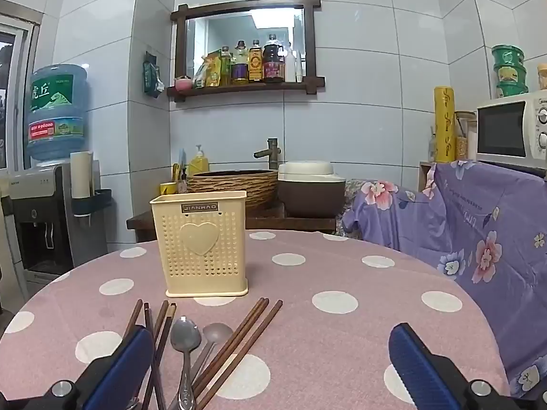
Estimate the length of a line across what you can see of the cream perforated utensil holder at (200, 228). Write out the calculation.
Actual size ≈ 13.4 cm
Edge pixels: (158, 245), (244, 243)
Size in pixels = √((244 − 158)² + (245 − 243)²) = 86 px
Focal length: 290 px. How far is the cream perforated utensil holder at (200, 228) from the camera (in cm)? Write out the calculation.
Distance from the camera = focal length × actual size ÷ size in pixels = 290 × 13.4 ÷ 86 = 45.2 cm
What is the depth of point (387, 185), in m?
0.94
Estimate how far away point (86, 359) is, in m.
0.28
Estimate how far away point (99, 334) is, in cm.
33.8
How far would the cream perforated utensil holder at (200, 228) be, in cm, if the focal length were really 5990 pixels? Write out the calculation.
Distance from the camera = focal length × actual size ÷ size in pixels = 5990 × 13.4 ÷ 86 = 933.3 cm
